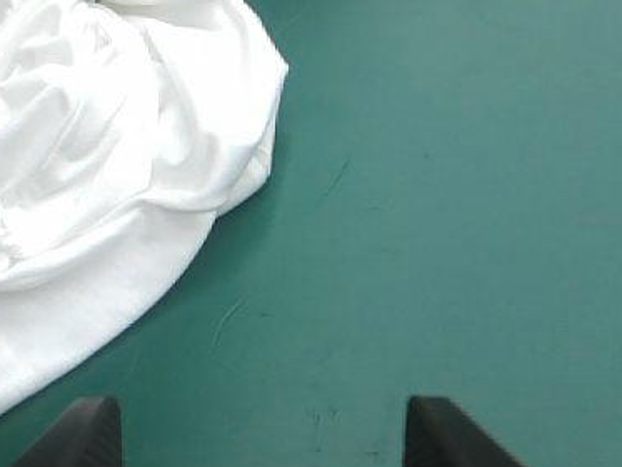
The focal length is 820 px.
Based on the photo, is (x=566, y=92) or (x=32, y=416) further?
(x=566, y=92)

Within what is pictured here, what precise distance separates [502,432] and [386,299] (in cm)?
6.7

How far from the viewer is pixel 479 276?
339 millimetres

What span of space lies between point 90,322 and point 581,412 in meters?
0.183

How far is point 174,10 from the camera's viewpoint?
0.379 meters

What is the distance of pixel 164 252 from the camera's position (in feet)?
1.038

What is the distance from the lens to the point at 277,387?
0.311 metres

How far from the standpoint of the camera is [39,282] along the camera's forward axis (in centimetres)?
30.1

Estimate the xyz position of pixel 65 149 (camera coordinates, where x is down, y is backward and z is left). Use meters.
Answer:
(-0.034, -0.331, 0.100)

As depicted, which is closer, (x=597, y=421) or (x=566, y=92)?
(x=597, y=421)

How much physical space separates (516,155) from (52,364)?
21.6cm

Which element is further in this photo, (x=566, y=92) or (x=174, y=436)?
(x=566, y=92)

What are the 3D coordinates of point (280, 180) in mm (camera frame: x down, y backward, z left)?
(-23, -367, 13)

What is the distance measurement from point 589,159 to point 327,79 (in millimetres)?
124

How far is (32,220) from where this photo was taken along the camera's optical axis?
0.323 m

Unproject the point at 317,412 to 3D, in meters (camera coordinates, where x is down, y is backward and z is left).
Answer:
(0.066, -0.306, -0.002)

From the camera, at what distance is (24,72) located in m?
0.340

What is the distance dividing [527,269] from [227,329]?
123mm

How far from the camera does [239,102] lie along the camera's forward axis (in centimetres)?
35.3

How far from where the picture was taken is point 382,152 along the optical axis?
37.5cm

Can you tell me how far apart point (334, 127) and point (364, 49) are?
5.3 cm
